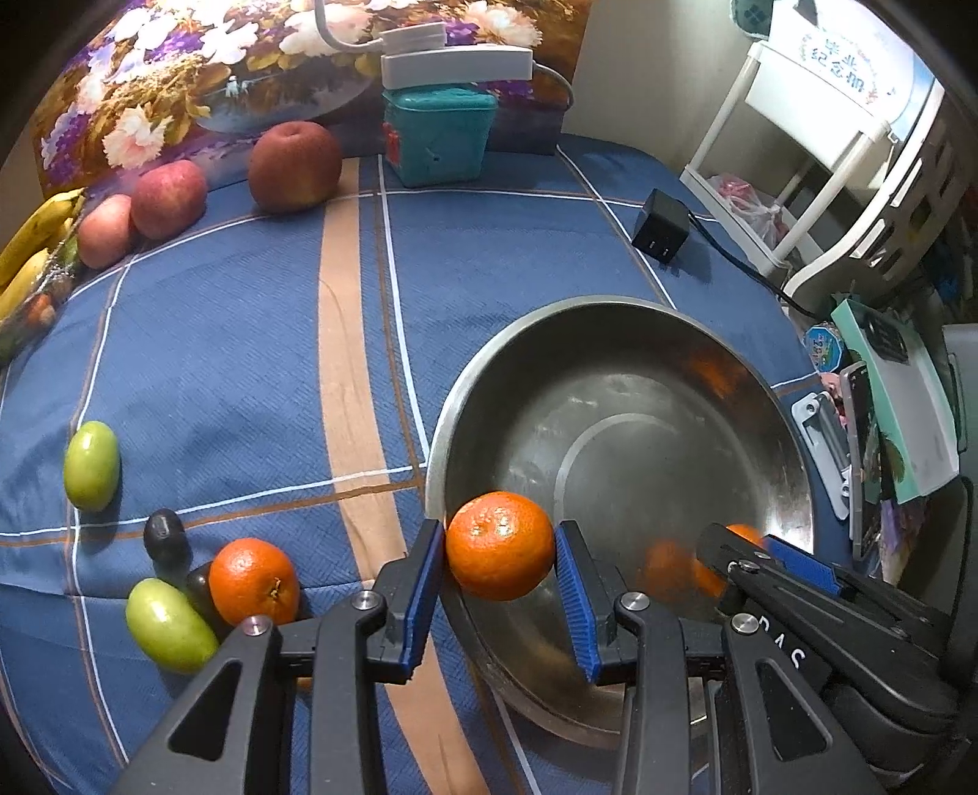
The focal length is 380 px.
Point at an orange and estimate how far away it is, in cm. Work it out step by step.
Position in the image: (500, 536)
Edge pixels: (445, 546), (554, 546)
Size in the image = 554 - 445 = 109 px
Real size ≈ 3.4 cm
Distance from the camera = focal length · real size / size in the image = 380 · 3.4 / 109 = 11.9 cm
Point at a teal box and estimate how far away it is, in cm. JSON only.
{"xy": [436, 128], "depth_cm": 21.1}
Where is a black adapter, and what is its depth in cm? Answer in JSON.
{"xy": [660, 233], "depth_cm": 25.4}
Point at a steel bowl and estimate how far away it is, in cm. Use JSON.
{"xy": [606, 410], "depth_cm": 20.5}
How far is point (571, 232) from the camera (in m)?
0.265
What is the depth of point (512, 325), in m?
0.173
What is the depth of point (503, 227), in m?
0.250
